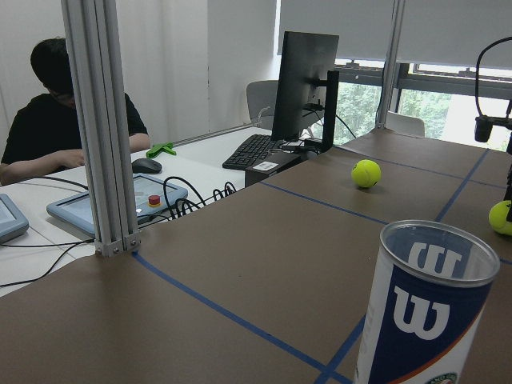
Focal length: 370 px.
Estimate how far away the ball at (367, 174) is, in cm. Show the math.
Physical span ≈ 6.6 cm
Edge pixels: (356, 163), (376, 183)
Span in the image = √((376 − 356)² + (183 − 163)²) = 28 px
Depth = focal length × physical span / span in the image = 370 × 6.6 / 28 = 87.2 cm
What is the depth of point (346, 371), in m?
0.412
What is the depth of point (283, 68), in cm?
106.1
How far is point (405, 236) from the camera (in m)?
0.287
